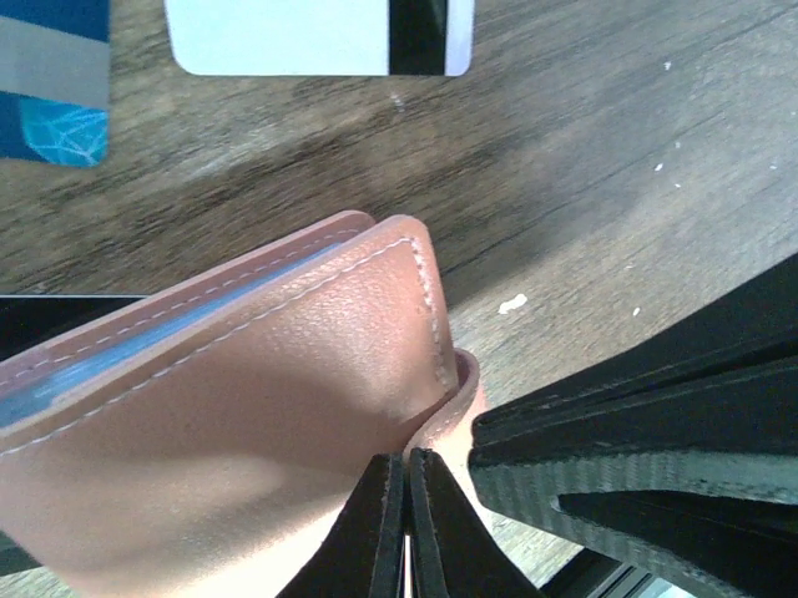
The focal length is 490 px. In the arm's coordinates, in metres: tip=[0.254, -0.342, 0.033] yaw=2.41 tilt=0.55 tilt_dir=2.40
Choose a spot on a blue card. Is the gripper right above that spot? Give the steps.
Blue card: pixel (54, 40)
Spot straight below the gripper: (375, 443)
Gap right in the picture ≈ -0.039 m
Gap up in the picture ≈ 0.076 m
Picture right, in the arm's axes = (cos(yaw), sin(yaw)) = (cos(2.41), sin(2.41)) = (-0.744, 0.668)
Picture up, in the arm's axes = (-sin(yaw), cos(yaw)) = (-0.668, -0.744)
Move = gap right * picture right + gap up * picture up = -0.039 * (-0.744, 0.668) + 0.076 * (-0.668, -0.744) = (-0.022, -0.083) m
New position = tip + move = (0.254, -0.342) + (-0.022, -0.083) = (0.232, -0.425) m
Length of the move = sqrt((-0.022)^2 + (-0.083)^2) = 0.086 m
Lined up (within 0.02 m)? 0.086 >= 0.02, so no
